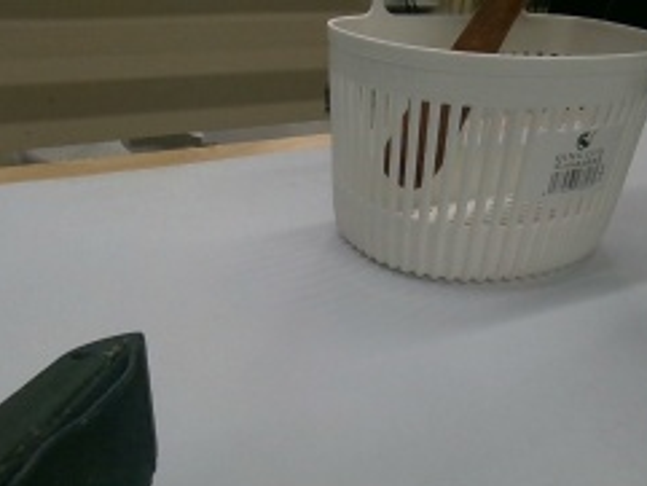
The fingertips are 7 cm off the tabletop.
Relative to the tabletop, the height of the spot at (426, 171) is 5 cm.
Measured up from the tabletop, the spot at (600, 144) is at 7 cm.
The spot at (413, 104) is 8 cm above the tabletop.
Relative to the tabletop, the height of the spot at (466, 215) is 4 cm.
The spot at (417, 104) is 8 cm above the tabletop.
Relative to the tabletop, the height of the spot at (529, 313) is 0 cm.
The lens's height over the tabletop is 14 cm.
